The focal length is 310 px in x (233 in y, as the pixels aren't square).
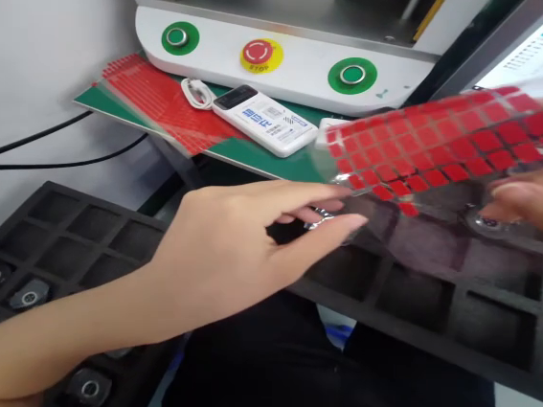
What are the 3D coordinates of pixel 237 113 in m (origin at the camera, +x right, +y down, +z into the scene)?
(-0.045, -0.154, 0.378)

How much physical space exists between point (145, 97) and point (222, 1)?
0.666 ft

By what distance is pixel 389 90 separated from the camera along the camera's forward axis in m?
0.369

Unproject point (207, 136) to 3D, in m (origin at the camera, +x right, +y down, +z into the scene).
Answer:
(-0.087, -0.119, 0.397)

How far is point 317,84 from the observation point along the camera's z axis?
378 mm

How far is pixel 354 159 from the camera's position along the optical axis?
151mm

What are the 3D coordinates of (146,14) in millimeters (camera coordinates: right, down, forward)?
(-176, -352, 378)

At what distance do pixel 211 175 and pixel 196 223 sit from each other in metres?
0.661

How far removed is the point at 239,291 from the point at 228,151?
291 millimetres

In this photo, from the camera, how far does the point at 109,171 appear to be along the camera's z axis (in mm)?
680

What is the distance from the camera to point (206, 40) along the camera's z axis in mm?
379

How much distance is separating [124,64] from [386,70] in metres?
0.395

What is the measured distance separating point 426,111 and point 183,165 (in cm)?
67.8

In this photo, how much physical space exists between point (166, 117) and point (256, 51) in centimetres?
16.7

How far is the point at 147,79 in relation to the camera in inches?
16.91

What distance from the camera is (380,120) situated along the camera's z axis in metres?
0.148

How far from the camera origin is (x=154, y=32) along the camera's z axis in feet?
1.265

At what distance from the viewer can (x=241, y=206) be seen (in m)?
0.131
